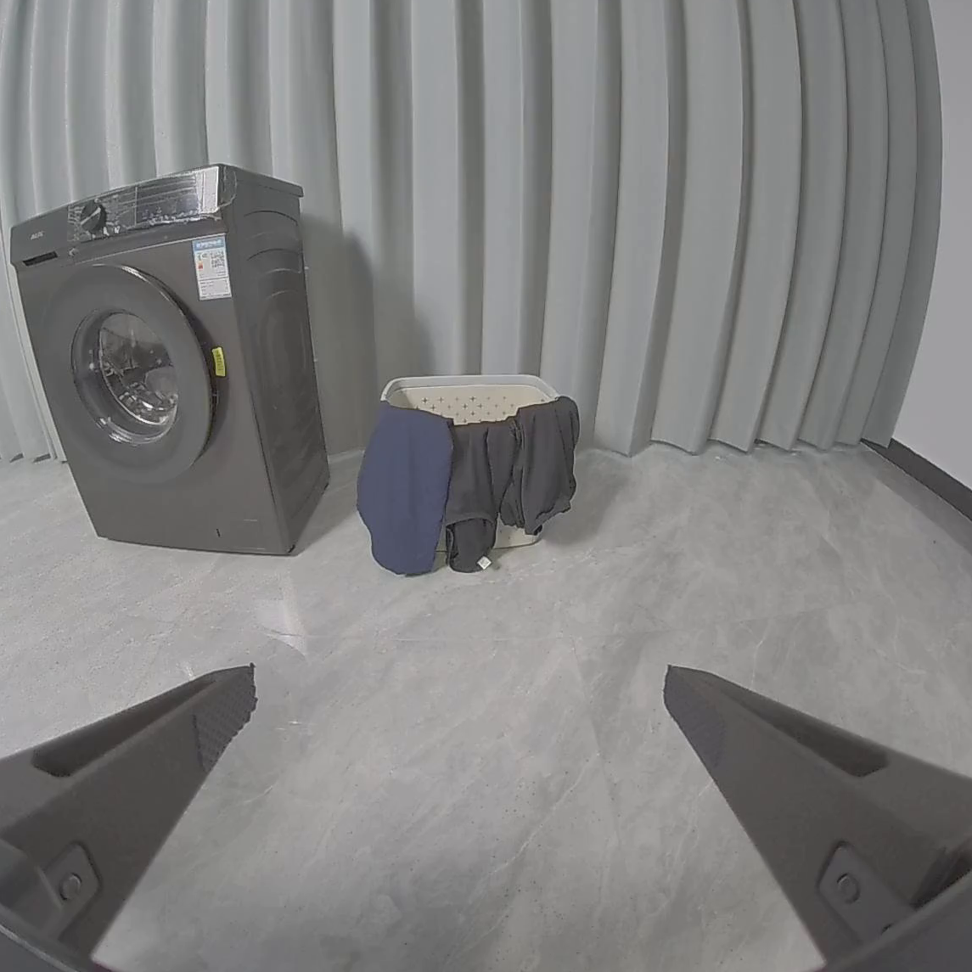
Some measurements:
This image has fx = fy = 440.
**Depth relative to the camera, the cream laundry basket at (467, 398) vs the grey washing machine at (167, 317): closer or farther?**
Farther.

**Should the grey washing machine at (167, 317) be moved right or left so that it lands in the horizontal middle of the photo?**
Right.

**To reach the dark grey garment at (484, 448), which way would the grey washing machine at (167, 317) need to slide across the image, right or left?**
Right.

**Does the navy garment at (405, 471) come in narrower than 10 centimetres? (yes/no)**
No.

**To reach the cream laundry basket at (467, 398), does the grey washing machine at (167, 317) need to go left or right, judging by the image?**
Right.

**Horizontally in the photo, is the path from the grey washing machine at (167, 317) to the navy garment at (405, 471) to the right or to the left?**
Right.

